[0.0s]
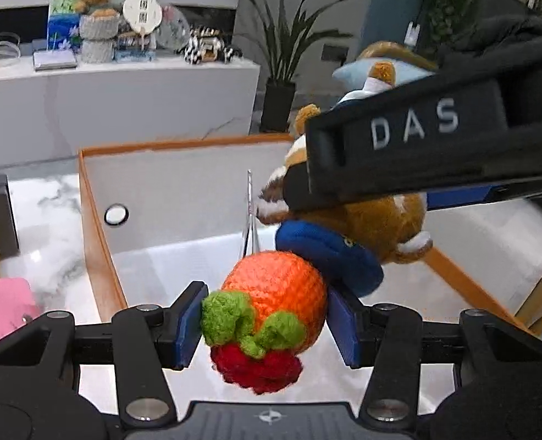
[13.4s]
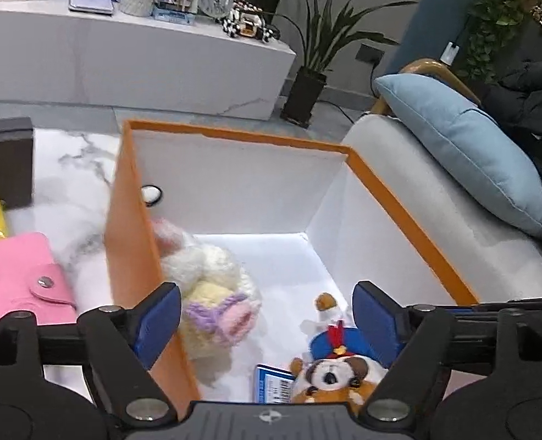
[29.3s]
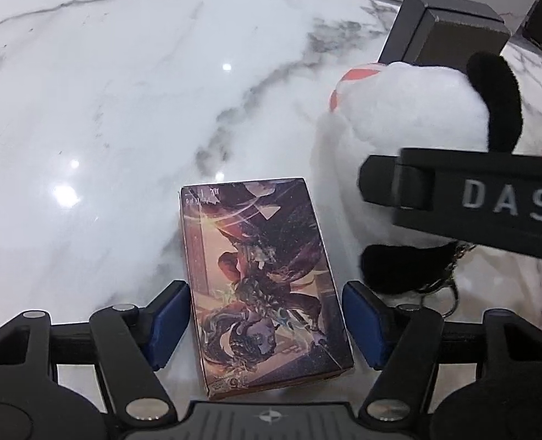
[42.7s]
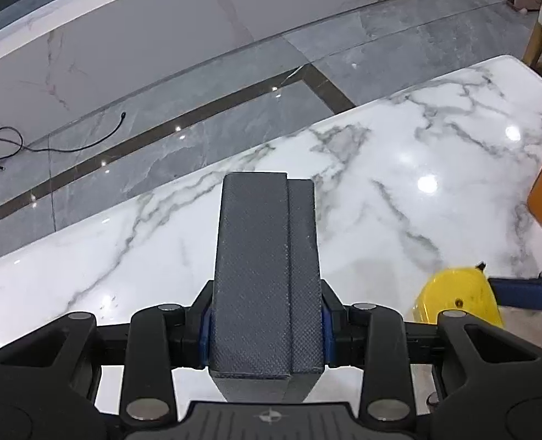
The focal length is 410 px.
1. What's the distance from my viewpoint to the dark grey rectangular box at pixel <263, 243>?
I'd say 11.7 cm.
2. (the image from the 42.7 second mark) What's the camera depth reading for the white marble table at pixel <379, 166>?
33.8 cm.
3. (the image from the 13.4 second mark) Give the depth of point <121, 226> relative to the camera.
26.4 cm, roughly.
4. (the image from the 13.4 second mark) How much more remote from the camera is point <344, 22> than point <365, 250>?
104.7 cm behind.
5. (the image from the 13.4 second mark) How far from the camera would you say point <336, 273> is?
Roughly 39.8 cm from the viewpoint.
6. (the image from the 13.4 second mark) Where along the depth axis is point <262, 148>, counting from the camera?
33.6 cm or so.
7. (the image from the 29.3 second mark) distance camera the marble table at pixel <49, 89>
The marble table at pixel <49, 89> sits about 21.6 cm away.
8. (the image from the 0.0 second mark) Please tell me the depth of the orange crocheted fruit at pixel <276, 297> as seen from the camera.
The orange crocheted fruit at pixel <276, 297> sits about 12.6 cm away.
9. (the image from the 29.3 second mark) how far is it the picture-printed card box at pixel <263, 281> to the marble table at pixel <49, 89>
~18.0 cm
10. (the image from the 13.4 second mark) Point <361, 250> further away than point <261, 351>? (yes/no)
yes
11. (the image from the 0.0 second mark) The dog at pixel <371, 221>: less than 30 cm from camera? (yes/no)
yes
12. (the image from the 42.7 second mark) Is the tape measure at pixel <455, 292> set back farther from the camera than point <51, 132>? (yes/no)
no
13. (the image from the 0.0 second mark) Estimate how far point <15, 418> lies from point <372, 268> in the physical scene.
I get 12.9 cm.
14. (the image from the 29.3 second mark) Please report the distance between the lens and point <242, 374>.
The depth is 12.9 cm.
